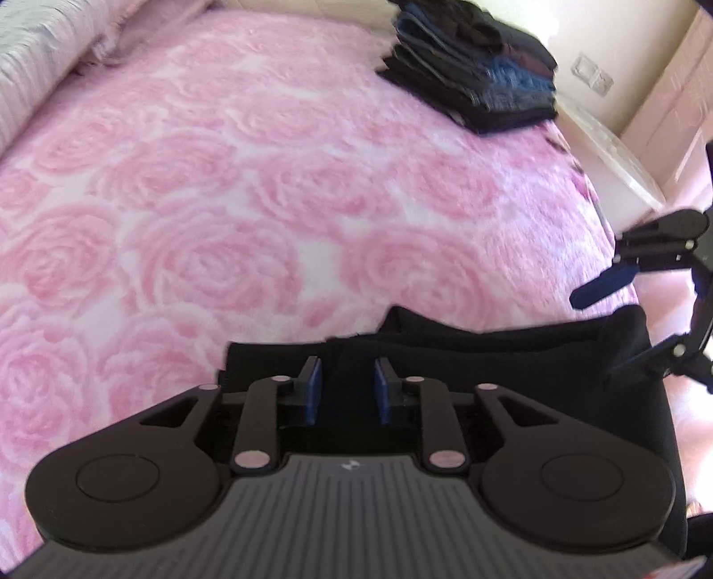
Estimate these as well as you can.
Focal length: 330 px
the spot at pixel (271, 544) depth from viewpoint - 4.0 cm
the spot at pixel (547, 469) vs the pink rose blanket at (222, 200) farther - the pink rose blanket at (222, 200)
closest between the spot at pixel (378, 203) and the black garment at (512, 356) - the black garment at (512, 356)
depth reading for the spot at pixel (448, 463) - 5.8 cm
